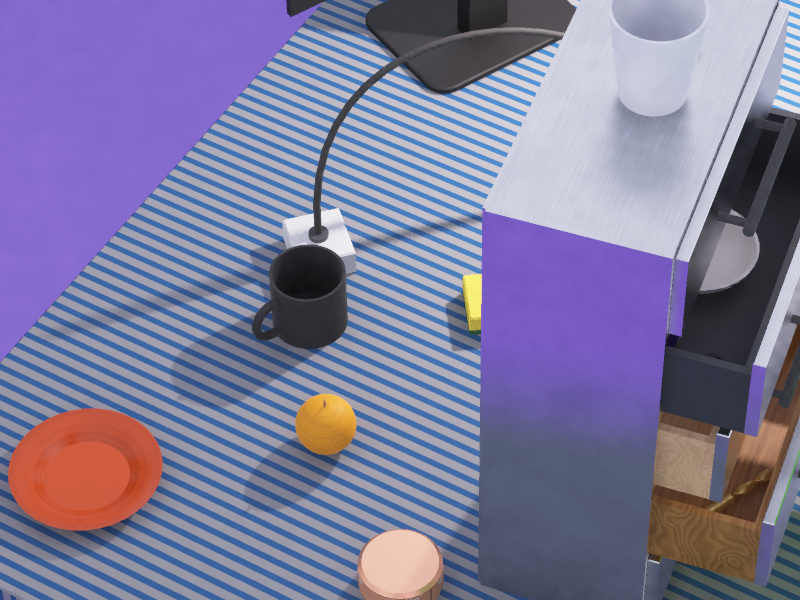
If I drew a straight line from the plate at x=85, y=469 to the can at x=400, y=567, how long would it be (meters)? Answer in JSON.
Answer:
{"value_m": 0.36}
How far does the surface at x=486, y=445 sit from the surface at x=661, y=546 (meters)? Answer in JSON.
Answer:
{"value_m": 0.20}
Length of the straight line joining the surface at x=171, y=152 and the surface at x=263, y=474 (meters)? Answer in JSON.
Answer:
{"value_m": 1.39}
